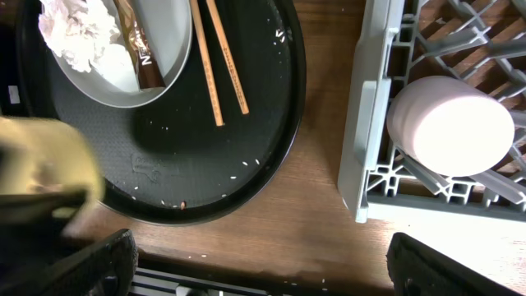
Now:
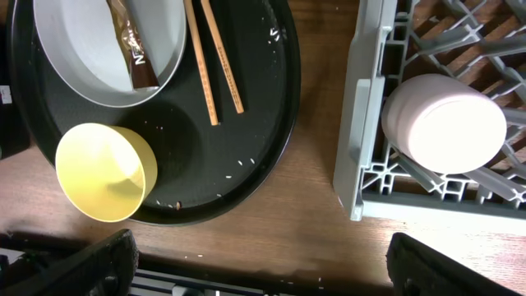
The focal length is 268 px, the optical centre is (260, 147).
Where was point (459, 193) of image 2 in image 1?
[464, 196]
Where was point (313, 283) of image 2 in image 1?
[317, 284]
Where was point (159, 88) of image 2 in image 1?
[165, 88]
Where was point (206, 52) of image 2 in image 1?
[212, 52]
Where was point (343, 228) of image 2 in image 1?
[347, 230]
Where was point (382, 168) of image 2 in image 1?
[387, 170]
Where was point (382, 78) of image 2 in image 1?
[388, 80]
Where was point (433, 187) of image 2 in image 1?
[439, 189]
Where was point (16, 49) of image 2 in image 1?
[24, 50]
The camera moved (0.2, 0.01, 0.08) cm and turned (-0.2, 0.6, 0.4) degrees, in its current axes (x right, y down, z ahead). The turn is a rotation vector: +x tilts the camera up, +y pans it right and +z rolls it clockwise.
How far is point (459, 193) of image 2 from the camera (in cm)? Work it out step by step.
Match in image 1: (464, 196)
Lens distortion: small
Corrected for the turn = (464, 196) rotated by (0.2, -0.6, -0.4) degrees = (460, 193)
Disparity in x = 460 - 459 = 1 px, too small to triangulate
Depth by eye ~ 26.6 cm
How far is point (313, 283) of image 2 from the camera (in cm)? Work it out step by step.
Match in image 1: (317, 284)
Lens distortion: small
Corrected for the turn = (317, 284) rotated by (0.2, -0.6, -0.4) degrees = (315, 282)
Disparity in x = 315 - 313 = 2 px, too small to triangulate
Depth by eye ~ 34.7 cm
